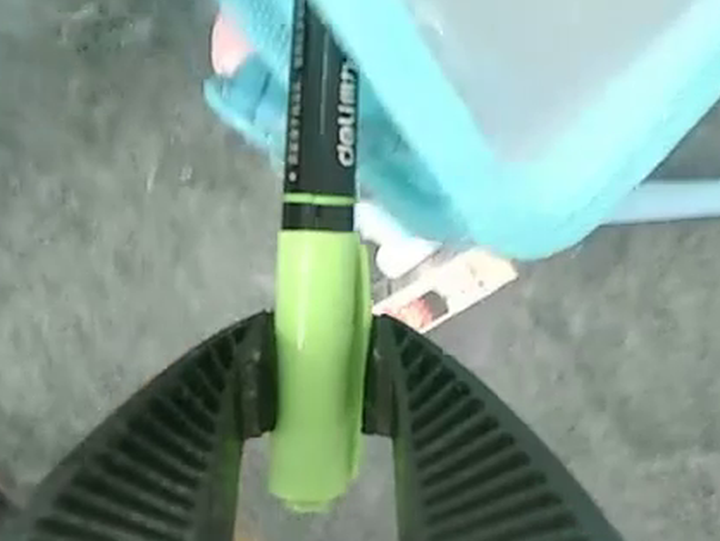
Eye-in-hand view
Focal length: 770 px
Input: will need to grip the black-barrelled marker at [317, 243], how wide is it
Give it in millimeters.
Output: 16
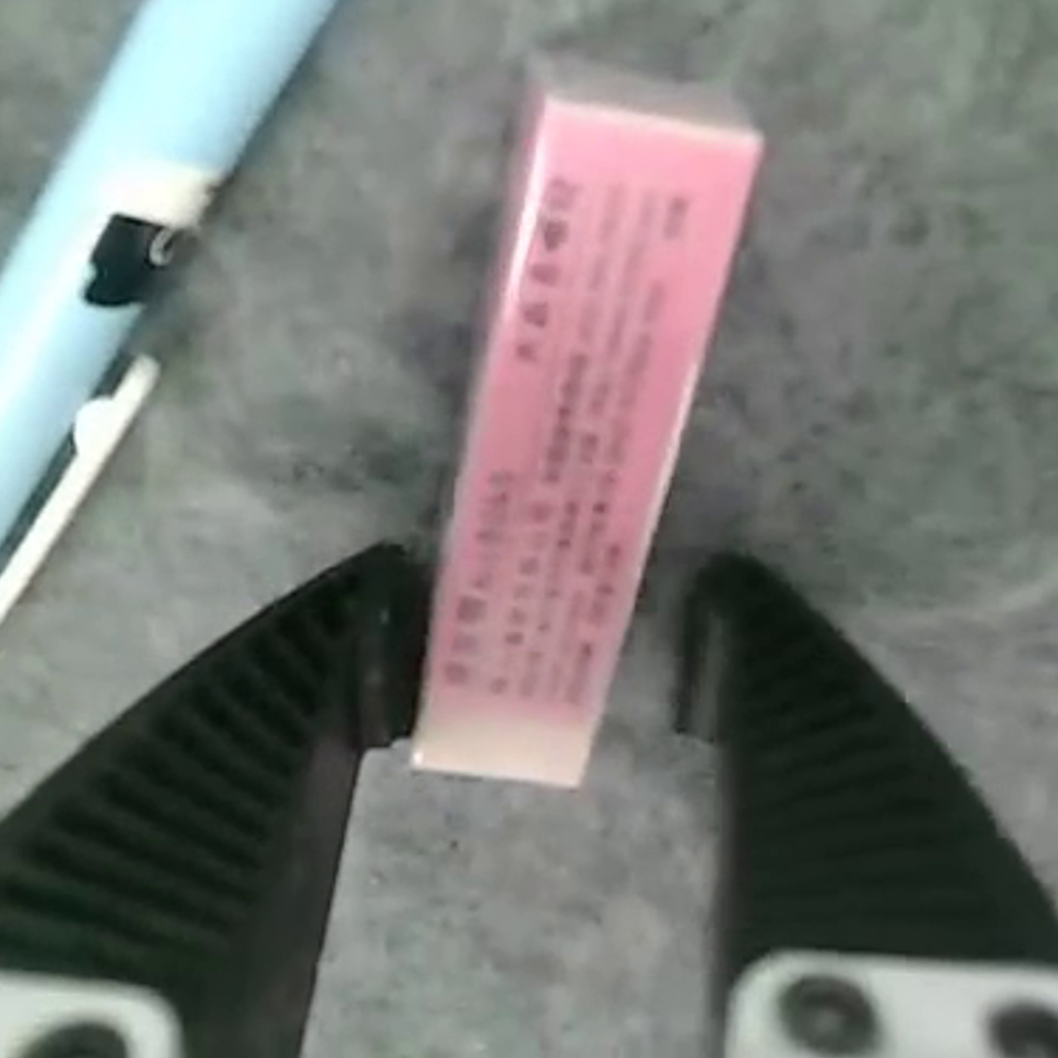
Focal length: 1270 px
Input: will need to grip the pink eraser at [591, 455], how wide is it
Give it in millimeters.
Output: 17
